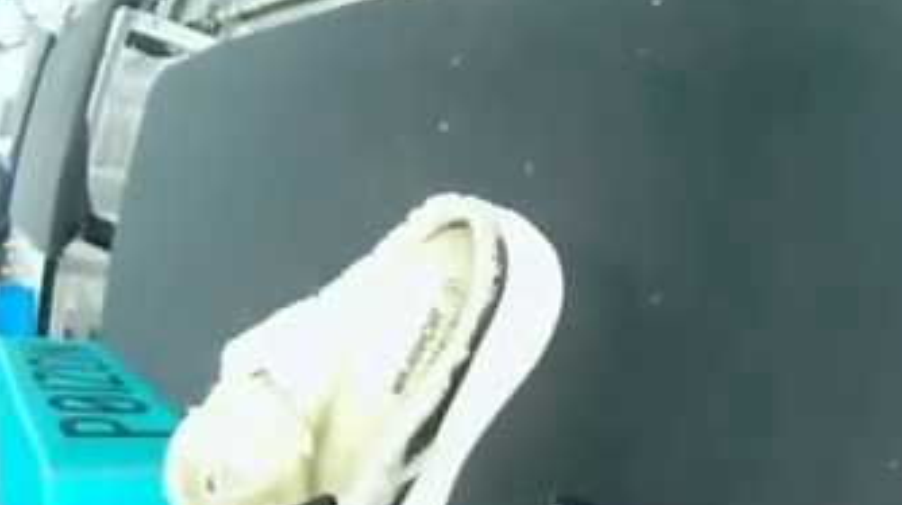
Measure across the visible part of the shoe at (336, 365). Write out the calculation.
Actual span ≈ 11.9 cm
Opposite edges: (261, 322), (474, 446)
Span in pixels = √((474 − 261)² + (446 − 322)²) = 246 px
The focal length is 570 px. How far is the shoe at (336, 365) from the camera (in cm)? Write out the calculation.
Depth = focal length × actual span ÷ span in pixels = 570 × 11.9 ÷ 246 = 27.6 cm
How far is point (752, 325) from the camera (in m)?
0.203
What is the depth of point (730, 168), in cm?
21.3
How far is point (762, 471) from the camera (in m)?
0.192
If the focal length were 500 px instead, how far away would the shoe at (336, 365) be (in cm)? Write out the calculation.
Depth = focal length × actual span ÷ span in pixels = 500 × 11.9 ÷ 246 = 24.2 cm
